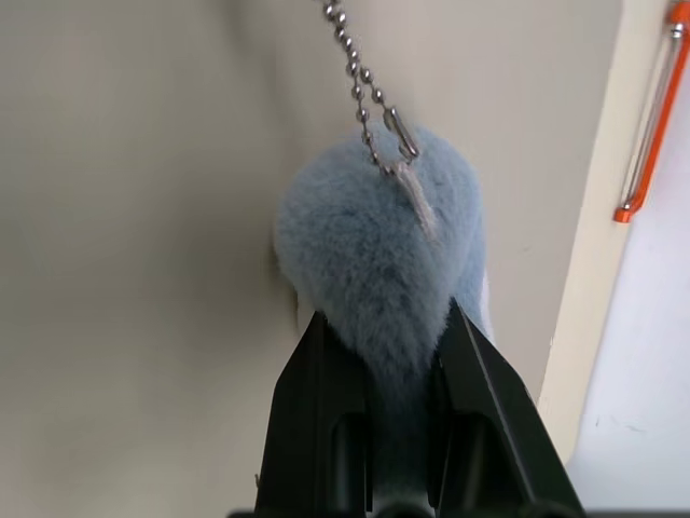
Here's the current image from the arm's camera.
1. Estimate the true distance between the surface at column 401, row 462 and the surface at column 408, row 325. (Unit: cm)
2.2 cm
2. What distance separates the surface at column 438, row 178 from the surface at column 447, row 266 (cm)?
1.6 cm
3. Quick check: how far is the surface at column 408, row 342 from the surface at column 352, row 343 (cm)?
0.9 cm
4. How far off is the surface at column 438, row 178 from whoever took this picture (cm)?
7.4 cm
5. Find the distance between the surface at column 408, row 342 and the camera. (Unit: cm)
6.5 cm
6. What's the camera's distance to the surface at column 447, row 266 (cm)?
7.1 cm
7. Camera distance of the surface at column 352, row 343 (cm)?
6.6 cm
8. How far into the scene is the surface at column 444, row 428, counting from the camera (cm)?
6.2 cm
